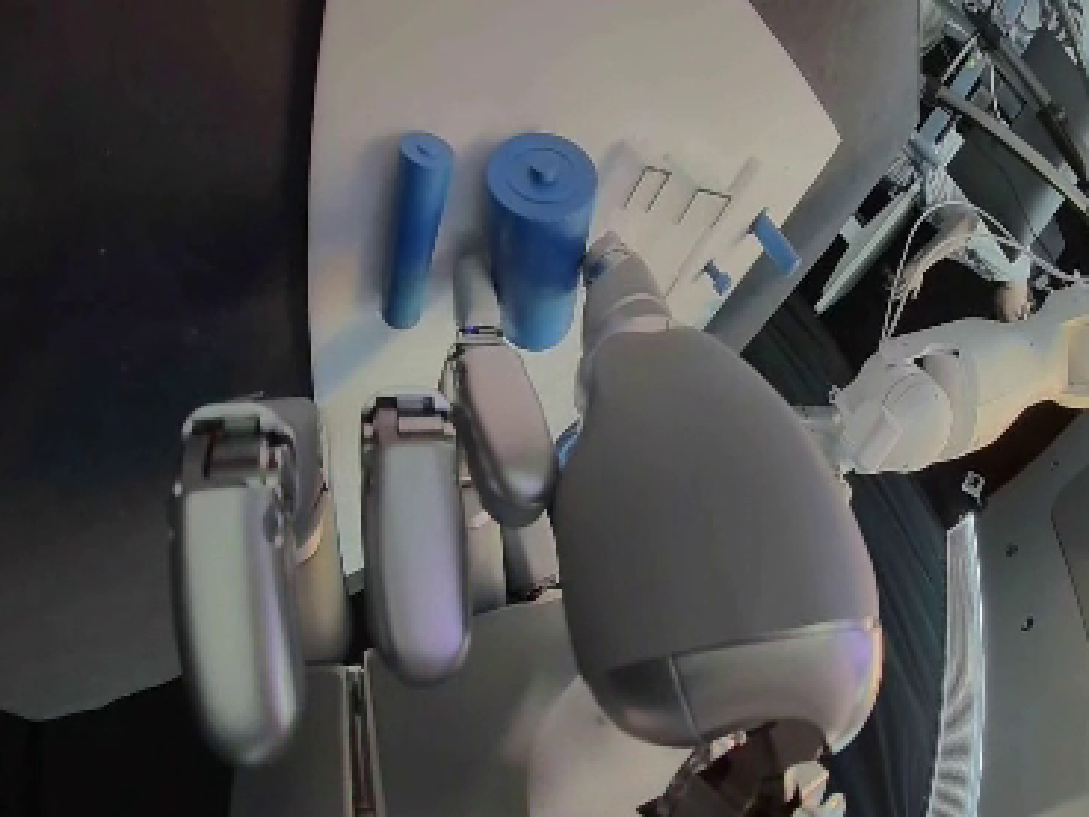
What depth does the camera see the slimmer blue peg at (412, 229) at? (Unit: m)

0.098m from the camera.

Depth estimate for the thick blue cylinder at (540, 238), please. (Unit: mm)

Approximately 105mm.

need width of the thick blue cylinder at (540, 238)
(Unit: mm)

About 28mm across.

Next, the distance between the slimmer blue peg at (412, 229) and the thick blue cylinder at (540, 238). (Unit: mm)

About 34mm, straight-line.

